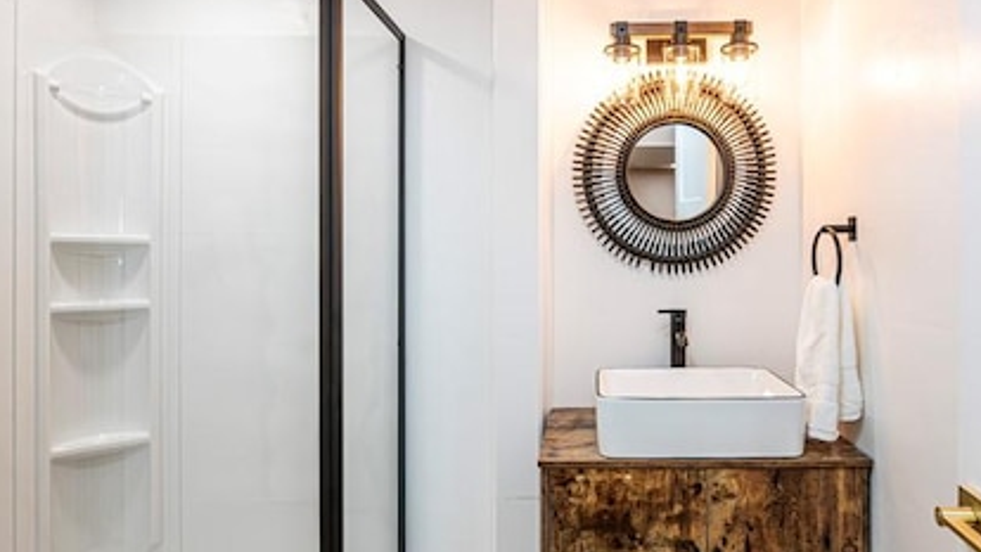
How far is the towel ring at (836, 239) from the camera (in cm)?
178.0
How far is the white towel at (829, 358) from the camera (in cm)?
167.1
